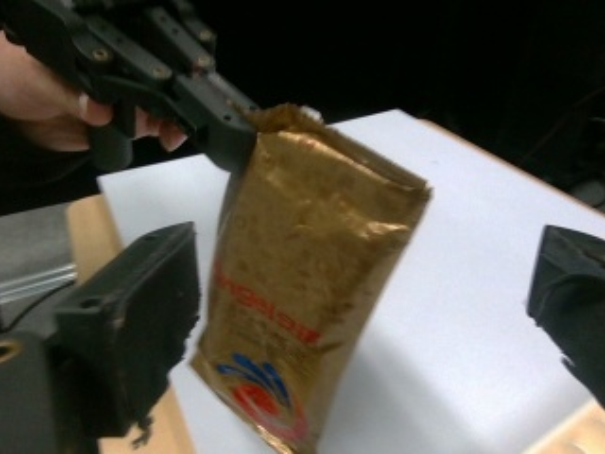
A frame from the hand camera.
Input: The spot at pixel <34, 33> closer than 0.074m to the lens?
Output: no
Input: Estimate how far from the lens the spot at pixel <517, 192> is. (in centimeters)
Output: about 51.6cm
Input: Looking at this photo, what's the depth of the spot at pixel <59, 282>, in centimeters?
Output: about 129.6cm
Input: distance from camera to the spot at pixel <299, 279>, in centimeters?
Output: about 15.4cm
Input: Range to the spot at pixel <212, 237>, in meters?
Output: about 0.454m
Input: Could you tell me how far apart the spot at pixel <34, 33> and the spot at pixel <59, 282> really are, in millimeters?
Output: about 1317mm
